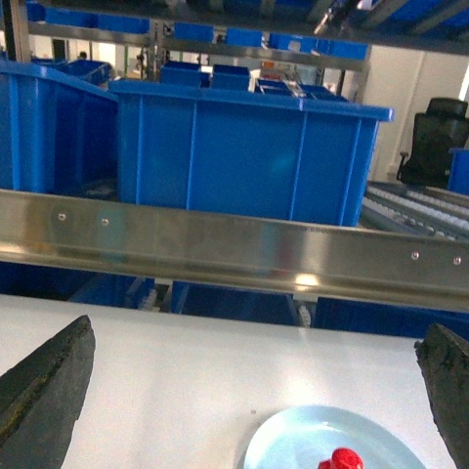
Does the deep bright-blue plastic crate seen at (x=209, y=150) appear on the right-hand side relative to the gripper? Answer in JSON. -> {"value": false}
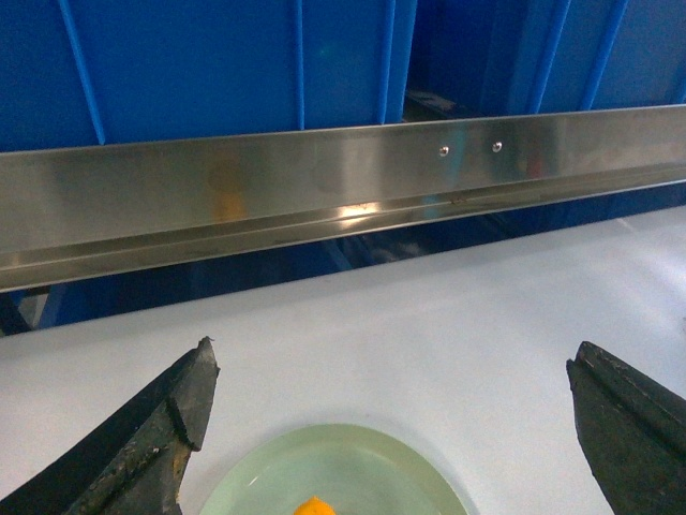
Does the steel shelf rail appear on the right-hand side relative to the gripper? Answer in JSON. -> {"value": false}
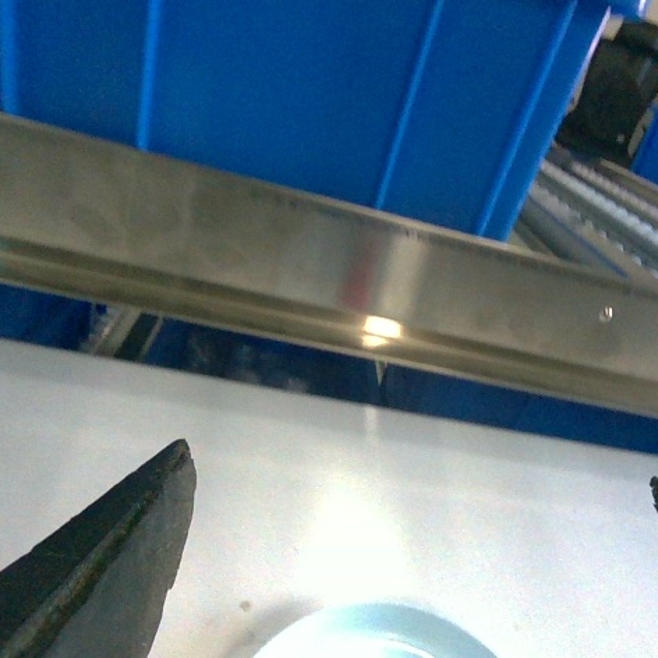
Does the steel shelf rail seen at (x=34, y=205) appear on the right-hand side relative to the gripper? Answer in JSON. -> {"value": false}
